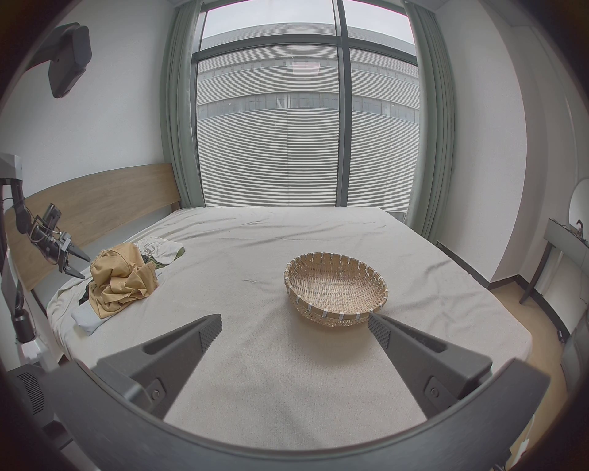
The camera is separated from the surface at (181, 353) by 5.2 cm.
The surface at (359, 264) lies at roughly 48.1 cm from the camera.
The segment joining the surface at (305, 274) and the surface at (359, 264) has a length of 17.7 cm.
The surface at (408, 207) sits 132.3 cm from the camera.
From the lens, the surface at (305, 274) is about 49.7 cm away.
